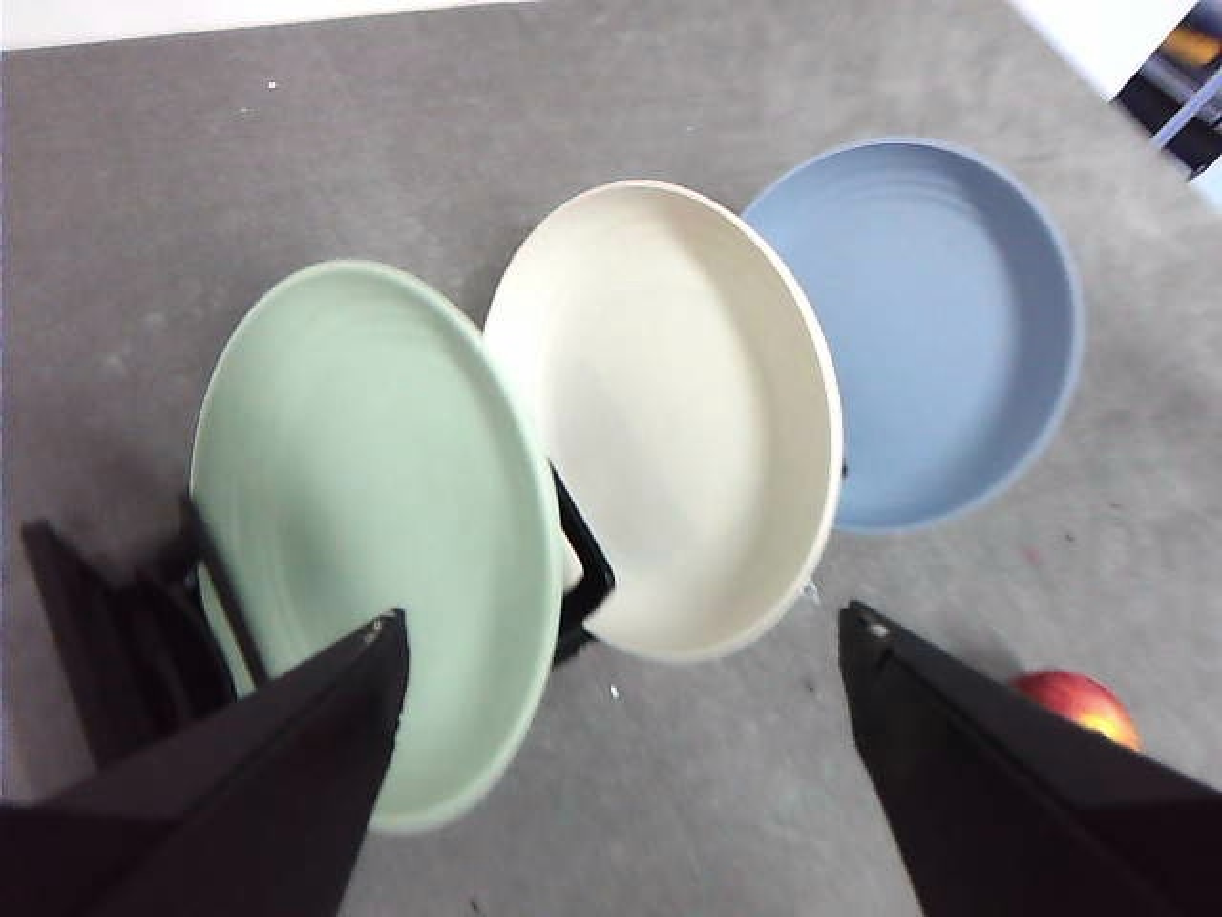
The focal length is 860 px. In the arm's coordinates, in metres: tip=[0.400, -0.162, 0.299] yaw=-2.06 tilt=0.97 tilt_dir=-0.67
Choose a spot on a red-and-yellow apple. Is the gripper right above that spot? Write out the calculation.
Red-and-yellow apple: at (1081, 702)
Going straight down, the gripper lands at: (451, 895)
Gap right in the picture: about 0.284 m
Gap up in the picture: about 0.086 m
Picture right, in the arm's axes = (cos(yaw), sin(yaw)) = (cos(-2.06), sin(-2.06)) = (-0.470, -0.883)
Picture up, in the arm's axes = (-sin(yaw), cos(yaw)) = (0.883, -0.470)
Move = gap right * picture right + gap up * picture up = 0.284 * (-0.470, -0.883) + 0.086 * (0.883, -0.470) = (-0.058, -0.291) m
Goal = tip + move = (0.400, -0.162) + (-0.058, -0.291) = (0.342, -0.453) m
Distance to move = sqrt((-0.058)^2 + (-0.291)^2) = 0.297 m
Lined up (within 0.02 m)? 0.297 >= 0.02, so no
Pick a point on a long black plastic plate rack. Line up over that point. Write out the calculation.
Long black plastic plate rack: at (594, 568)
Going straight down, the gripper lands at: (451, 895)
Gap right in the picture: about 0.040 m
Gap up in the picture: about 0.117 m
Picture right, in the arm's axes = (cos(yaw), sin(yaw)) = (cos(-2.06), sin(-2.06)) = (-0.470, -0.883)
Picture up, in the arm's axes = (-sin(yaw), cos(yaw)) = (0.883, -0.470)
Move = gap right * picture right + gap up * picture up = 0.040 * (-0.470, -0.883) + 0.117 * (0.883, -0.470) = (0.085, -0.090) m
Goal = tip + move = (0.400, -0.162) + (0.085, -0.090) = (0.485, -0.252) m
Distance to move = sqrt(0.085^2 + (-0.090)^2) = 0.124 m
Lined up before moving (within 0.02 m)? 0.124 >= 0.02, so no
